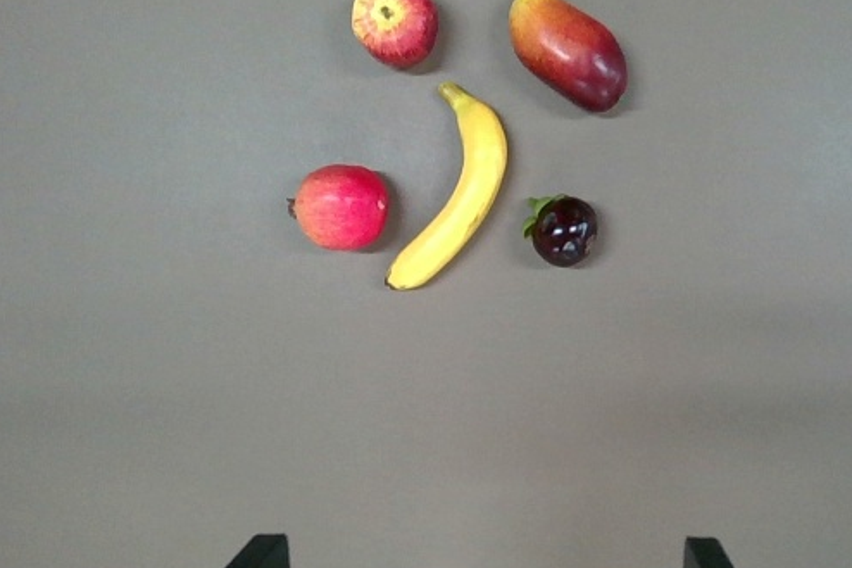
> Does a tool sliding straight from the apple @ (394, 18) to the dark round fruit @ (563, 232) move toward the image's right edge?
yes
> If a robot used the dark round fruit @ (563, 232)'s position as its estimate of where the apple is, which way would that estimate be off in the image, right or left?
right
